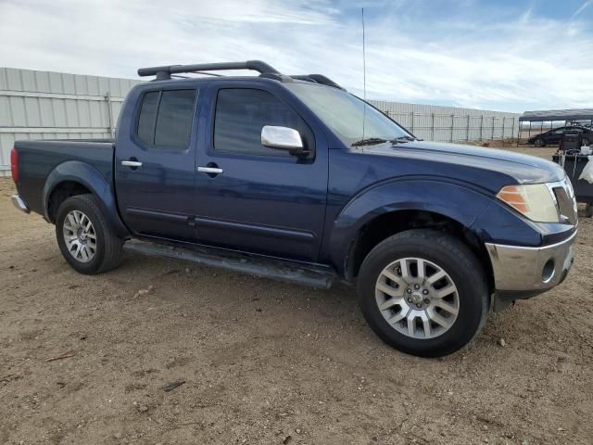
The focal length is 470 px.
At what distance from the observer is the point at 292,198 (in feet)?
11.2

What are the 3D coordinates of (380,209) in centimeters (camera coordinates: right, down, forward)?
(56, -8, 311)

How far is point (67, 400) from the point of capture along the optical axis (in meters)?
2.67

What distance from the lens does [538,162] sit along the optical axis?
3.28 metres

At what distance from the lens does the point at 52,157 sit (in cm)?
482

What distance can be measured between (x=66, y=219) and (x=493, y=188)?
4.05m

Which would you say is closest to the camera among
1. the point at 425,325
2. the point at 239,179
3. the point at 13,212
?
the point at 425,325

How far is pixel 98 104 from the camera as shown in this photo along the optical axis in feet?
43.8

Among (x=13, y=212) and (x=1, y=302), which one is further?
(x=13, y=212)

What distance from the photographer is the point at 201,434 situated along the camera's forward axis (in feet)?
7.73

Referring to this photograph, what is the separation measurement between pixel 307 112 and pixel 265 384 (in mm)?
1900

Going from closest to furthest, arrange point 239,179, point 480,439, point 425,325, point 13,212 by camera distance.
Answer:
point 480,439
point 425,325
point 239,179
point 13,212

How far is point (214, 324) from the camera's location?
12.0 ft

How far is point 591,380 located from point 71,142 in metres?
4.88

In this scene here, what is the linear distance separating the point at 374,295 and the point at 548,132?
121ft

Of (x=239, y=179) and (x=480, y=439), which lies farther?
(x=239, y=179)

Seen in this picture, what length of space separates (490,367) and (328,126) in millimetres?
1951

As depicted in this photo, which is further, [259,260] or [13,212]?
[13,212]

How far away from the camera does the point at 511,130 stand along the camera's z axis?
48469mm

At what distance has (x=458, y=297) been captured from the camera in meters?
2.90

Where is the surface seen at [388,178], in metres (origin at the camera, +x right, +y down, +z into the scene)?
(0.61, -0.29, 3.10)

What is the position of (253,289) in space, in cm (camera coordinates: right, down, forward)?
(-40, 63, 438)

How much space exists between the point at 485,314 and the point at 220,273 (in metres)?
2.72
